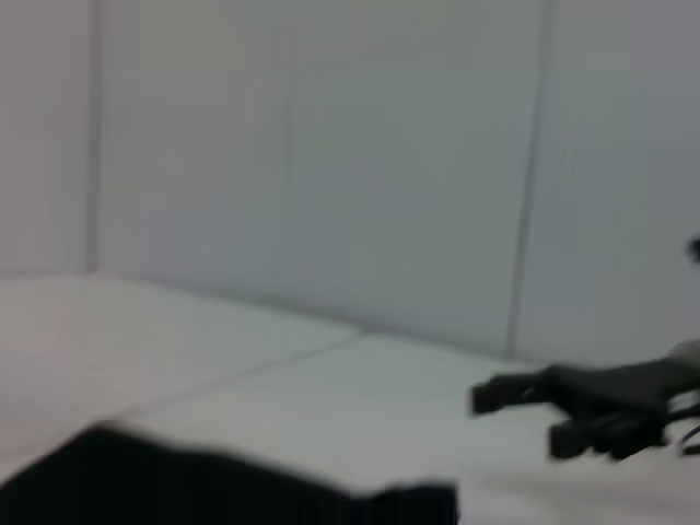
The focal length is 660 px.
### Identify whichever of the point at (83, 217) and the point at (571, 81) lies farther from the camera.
The point at (83, 217)

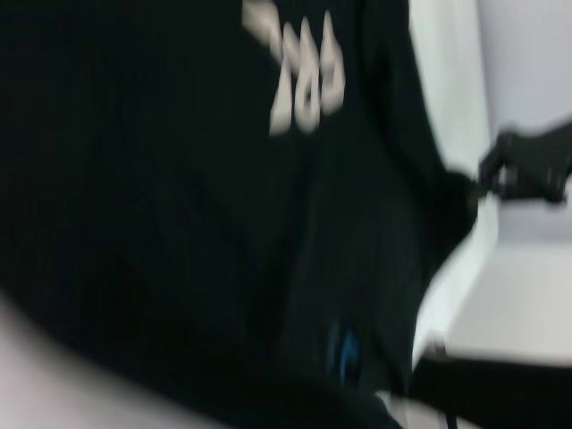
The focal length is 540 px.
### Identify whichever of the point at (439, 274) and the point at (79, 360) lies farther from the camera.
The point at (439, 274)

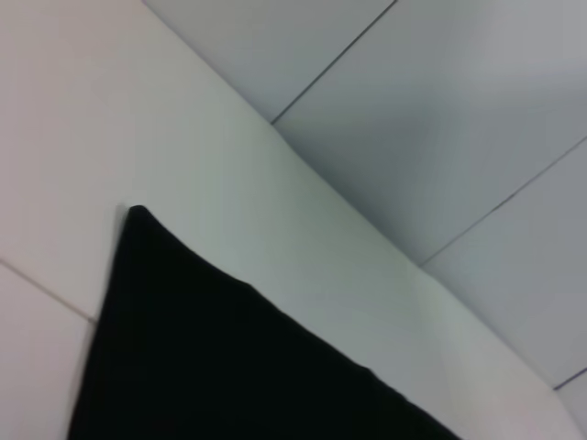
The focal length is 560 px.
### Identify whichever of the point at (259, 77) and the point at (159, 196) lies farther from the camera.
The point at (259, 77)

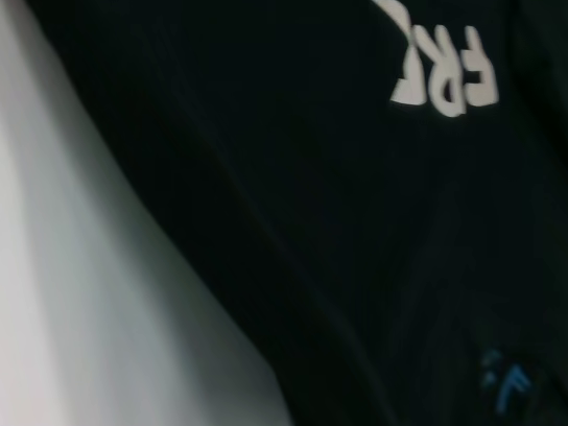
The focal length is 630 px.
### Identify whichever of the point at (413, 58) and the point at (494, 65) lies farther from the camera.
The point at (494, 65)

